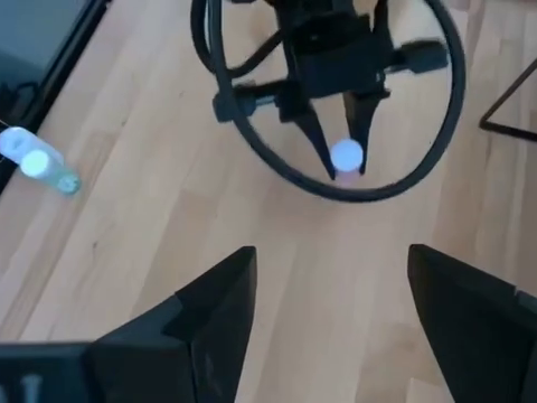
To slide the small whitish white-capped bottle at (20,146) away from the white cap at (346,151), which way do I push it, left or right, from the camera's view? left
If a wiper moved leftward across the whole photo, which would it pass later, the small whitish white-capped bottle at (20,146) or the white cap at (346,151)? the small whitish white-capped bottle
